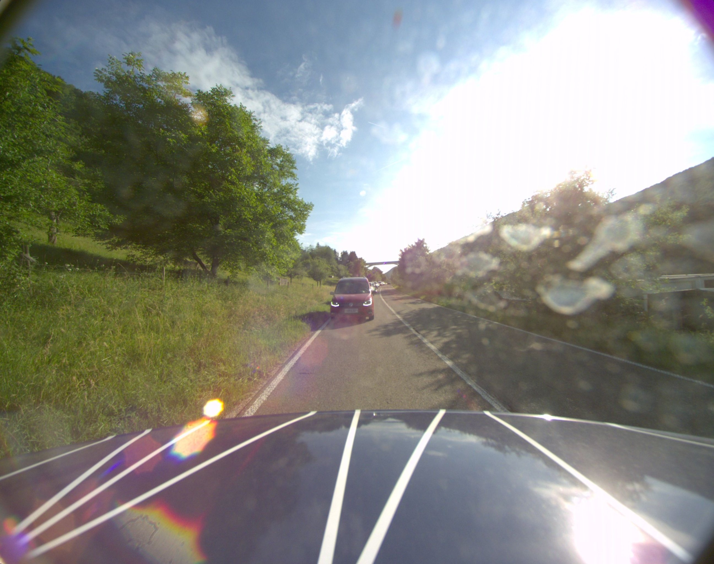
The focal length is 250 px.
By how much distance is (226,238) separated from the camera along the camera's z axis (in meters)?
14.0

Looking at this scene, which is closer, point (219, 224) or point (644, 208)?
point (644, 208)

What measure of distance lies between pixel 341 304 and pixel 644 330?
26.8 ft

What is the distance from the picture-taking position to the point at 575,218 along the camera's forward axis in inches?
319

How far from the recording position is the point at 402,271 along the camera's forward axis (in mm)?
43130

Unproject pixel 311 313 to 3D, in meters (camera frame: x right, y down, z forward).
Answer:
(-2.43, 1.46, 12.90)

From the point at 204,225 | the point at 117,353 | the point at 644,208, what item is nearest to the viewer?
the point at 117,353

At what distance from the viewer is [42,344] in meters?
3.99

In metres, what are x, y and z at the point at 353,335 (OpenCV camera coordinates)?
(-0.16, 1.59, 7.88)

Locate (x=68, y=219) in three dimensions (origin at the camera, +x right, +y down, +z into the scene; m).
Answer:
(-5.93, -1.34, 5.13)

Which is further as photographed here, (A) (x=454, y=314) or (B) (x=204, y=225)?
(B) (x=204, y=225)

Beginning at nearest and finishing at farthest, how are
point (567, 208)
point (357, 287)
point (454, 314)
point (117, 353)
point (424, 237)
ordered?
point (117, 353) → point (567, 208) → point (454, 314) → point (357, 287) → point (424, 237)

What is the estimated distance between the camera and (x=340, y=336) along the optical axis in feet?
25.5

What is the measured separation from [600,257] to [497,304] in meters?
7.90

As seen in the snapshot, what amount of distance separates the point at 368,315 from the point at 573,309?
7.04 m

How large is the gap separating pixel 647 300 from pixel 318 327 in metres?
10.2

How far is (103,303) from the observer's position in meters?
6.20

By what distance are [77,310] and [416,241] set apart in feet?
137

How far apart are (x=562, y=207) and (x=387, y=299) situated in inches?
583

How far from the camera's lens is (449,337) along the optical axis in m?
7.13

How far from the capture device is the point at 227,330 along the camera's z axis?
6375 millimetres

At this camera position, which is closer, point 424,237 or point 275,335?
point 275,335

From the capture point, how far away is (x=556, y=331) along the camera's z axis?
6.66 m
